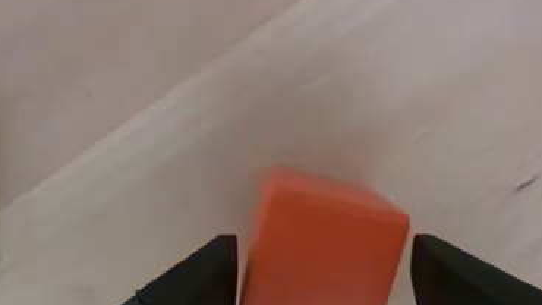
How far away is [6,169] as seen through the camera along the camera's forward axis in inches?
4.95

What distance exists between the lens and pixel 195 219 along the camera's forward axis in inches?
5.20

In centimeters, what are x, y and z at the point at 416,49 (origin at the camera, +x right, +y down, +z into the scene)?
(4.1, -2.9, 13.3)

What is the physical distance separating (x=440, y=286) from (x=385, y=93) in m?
0.067

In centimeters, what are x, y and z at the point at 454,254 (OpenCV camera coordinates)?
(3.5, 1.9, 8.9)

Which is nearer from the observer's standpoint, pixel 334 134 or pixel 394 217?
pixel 394 217

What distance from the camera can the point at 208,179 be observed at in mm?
131

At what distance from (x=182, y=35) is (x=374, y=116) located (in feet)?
0.186

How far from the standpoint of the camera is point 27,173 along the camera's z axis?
12.6 cm

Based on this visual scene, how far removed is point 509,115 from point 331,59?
55mm

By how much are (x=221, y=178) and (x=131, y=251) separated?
3.3 centimetres

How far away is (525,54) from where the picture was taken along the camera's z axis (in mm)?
136

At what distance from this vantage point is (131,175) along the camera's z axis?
0.424ft

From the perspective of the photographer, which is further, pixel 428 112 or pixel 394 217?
pixel 428 112

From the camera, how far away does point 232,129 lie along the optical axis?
13.1cm

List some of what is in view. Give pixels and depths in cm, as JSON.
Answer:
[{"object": "small red-orange cube", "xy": [325, 254], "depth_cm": 10.5}]

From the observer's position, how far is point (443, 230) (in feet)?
0.458
